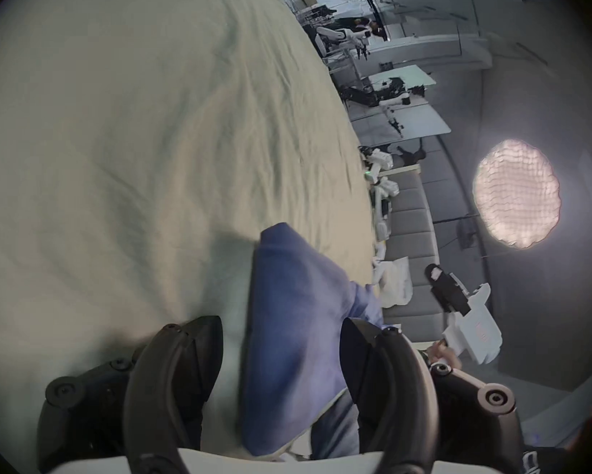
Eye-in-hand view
the spot at (412, 276) distance to camera (mm):
1030
depth reading for the spot at (244, 117) (mm):
160
closer to viewer the spot at (269, 159) vs the spot at (226, 270):
spot at (226, 270)
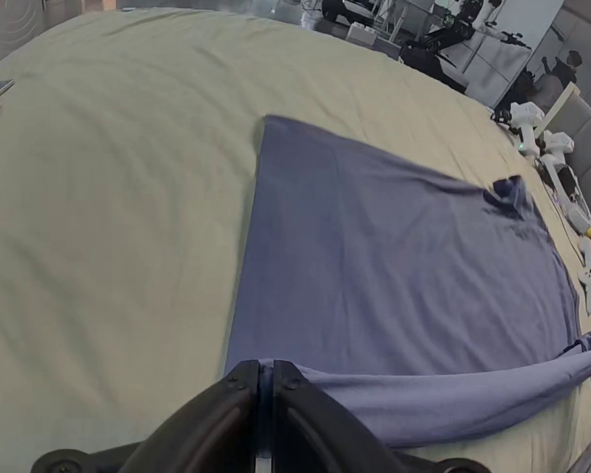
the spot at (270, 30) distance to camera (mm):
625
depth reading for the spot at (477, 56) (mm):
2389
closer to viewer the spot at (404, 171) vs the spot at (334, 185):
spot at (334, 185)
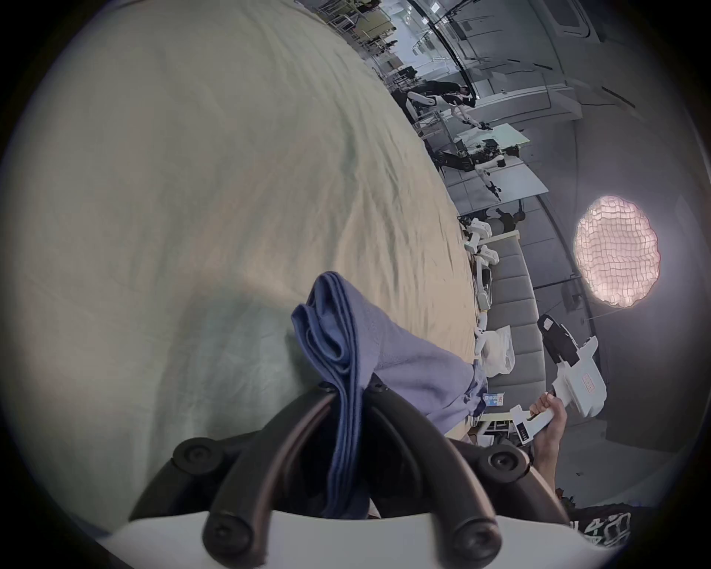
the spot at (518, 185) distance to camera (mm):
2242
depth reading for the spot at (503, 154) (mm):
1956
closer to viewer the spot at (419, 233) vs the spot at (173, 279):
spot at (173, 279)
